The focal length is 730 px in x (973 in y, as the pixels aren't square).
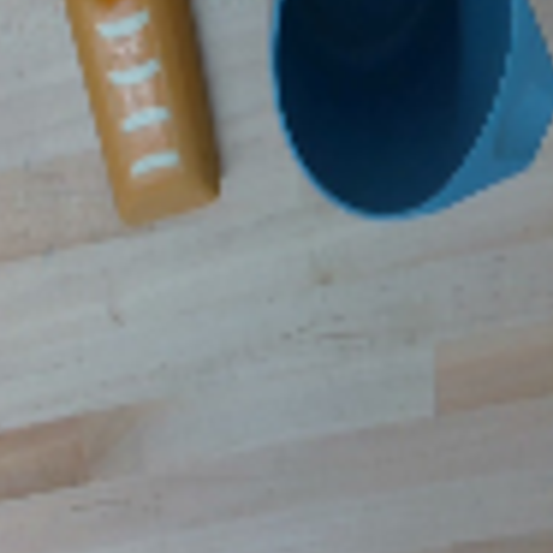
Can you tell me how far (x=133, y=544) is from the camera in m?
0.420

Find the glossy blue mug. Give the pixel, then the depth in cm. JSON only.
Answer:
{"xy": [401, 56], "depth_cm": 31.6}

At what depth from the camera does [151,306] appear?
365 millimetres

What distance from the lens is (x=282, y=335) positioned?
0.371 m

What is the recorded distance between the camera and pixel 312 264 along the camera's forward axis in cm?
35.6

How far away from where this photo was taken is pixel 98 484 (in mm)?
405

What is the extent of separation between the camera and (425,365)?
0.376m

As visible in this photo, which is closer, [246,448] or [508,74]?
[508,74]

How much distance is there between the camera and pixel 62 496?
0.407 metres

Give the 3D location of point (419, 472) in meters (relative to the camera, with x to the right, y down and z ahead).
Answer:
(0.078, 0.080, 0.401)

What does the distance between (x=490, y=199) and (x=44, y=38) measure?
0.677ft

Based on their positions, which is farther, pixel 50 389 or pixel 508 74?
pixel 50 389

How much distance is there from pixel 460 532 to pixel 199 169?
221mm

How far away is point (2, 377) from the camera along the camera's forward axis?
38.0 centimetres

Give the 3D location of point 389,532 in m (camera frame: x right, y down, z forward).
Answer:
(0.064, 0.109, 0.417)

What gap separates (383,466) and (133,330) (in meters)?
0.145

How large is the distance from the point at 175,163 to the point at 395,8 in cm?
10.8

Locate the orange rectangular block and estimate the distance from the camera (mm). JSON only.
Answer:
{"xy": [139, 56], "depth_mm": 298}
